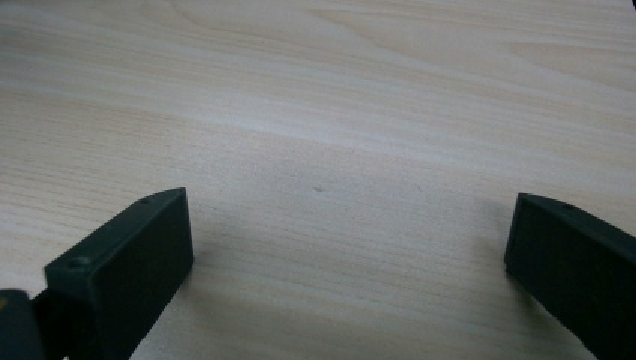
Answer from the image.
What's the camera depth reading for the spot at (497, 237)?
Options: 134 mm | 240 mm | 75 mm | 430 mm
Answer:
75 mm
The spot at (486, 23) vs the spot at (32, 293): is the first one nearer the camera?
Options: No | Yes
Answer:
No
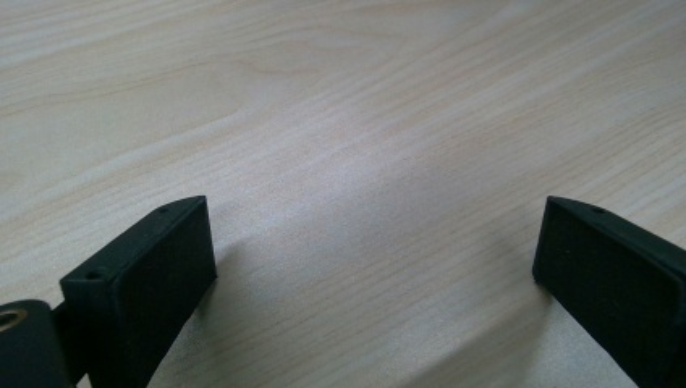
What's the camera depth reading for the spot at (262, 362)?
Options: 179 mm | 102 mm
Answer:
102 mm
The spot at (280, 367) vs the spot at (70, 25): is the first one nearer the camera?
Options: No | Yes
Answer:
Yes
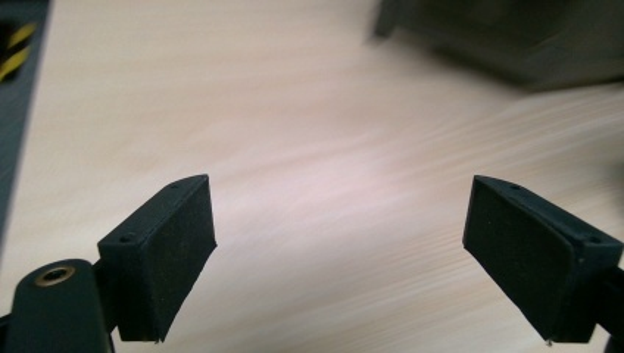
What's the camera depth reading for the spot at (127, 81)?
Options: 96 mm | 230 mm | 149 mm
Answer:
230 mm
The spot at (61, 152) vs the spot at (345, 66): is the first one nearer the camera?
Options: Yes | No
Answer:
Yes
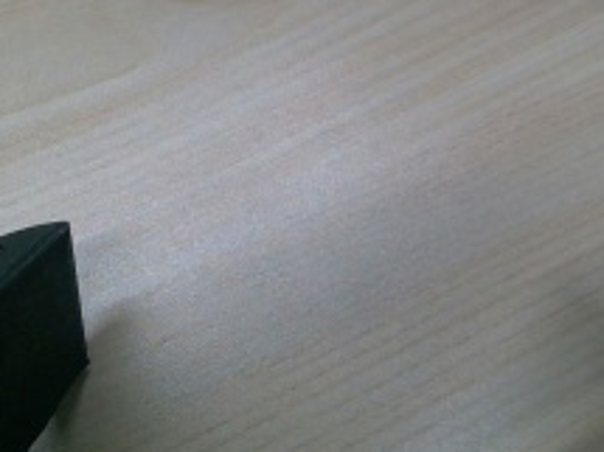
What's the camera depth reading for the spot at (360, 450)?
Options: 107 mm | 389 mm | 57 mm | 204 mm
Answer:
107 mm
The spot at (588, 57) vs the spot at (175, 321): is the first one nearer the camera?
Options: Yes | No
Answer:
No
